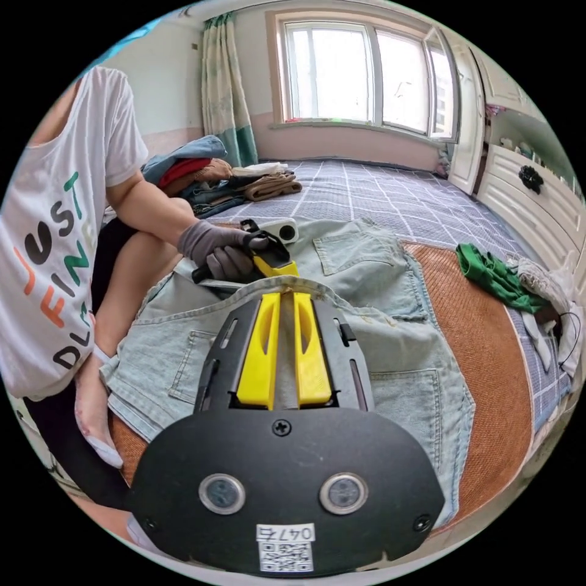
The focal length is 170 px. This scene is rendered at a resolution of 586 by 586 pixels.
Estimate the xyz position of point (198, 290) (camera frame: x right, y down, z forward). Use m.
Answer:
(-0.222, -0.017, 0.359)

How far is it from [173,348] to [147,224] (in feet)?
0.977

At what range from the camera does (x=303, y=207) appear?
65.0 centimetres

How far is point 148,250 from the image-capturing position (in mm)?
334

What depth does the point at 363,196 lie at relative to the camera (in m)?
0.765

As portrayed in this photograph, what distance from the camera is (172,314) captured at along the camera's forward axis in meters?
0.316

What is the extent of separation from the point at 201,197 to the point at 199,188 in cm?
4.3

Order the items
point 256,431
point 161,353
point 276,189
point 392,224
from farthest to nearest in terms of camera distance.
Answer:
point 276,189, point 392,224, point 161,353, point 256,431

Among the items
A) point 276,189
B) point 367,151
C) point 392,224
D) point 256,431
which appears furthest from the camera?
point 367,151

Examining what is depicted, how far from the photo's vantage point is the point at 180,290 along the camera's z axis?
36.7 cm

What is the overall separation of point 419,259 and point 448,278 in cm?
10.5

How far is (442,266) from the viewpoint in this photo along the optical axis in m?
0.390

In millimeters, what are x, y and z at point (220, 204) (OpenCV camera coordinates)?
(-337, -424, 671)

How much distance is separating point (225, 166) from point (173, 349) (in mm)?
818

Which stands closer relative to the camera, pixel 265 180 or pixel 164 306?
pixel 164 306

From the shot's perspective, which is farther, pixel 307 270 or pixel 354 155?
pixel 354 155

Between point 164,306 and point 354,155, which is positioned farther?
point 354,155

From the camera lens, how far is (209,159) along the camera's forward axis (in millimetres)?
527

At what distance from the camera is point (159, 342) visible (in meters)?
0.266

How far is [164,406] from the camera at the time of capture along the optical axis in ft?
0.640

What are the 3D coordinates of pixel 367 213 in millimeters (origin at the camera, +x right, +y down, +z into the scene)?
(303, -349, 625)

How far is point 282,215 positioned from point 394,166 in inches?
76.98

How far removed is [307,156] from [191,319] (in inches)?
85.55
